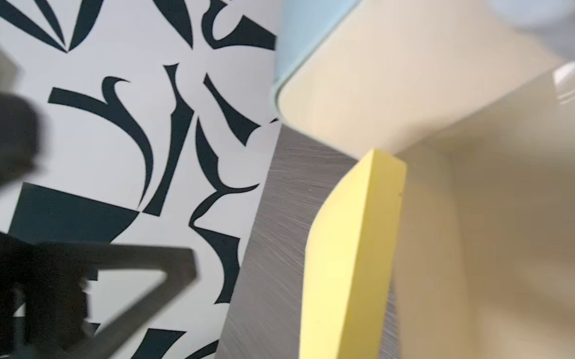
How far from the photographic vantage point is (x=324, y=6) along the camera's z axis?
83 millimetres

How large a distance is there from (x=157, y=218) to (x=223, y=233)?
0.343ft

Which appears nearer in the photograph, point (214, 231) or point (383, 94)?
point (383, 94)

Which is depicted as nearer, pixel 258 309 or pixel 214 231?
pixel 258 309

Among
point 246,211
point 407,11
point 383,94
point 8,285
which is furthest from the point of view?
point 246,211

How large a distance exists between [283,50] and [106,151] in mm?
471

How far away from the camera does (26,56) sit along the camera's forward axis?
46.3cm

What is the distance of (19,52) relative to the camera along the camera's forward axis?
18.12 inches

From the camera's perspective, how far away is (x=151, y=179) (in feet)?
1.725

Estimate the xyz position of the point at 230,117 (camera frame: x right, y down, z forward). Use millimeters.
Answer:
(-90, -91, 566)

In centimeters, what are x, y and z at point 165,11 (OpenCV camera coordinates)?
(-17.1, -22.3, 52.1)

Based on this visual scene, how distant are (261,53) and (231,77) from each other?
6.5cm

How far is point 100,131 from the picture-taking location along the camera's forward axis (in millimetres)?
497

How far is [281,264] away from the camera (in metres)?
0.414

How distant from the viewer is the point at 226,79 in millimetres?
560

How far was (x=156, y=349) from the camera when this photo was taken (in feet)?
1.778

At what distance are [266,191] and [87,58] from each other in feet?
0.939

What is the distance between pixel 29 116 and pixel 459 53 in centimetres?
9.1

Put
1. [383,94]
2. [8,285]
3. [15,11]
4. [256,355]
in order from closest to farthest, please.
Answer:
[383,94]
[8,285]
[256,355]
[15,11]

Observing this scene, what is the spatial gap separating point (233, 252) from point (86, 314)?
434 millimetres

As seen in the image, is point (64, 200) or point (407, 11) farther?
point (64, 200)

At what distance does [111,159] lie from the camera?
50.4 cm

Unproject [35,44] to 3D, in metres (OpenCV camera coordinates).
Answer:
(-0.308, -0.153, 0.466)
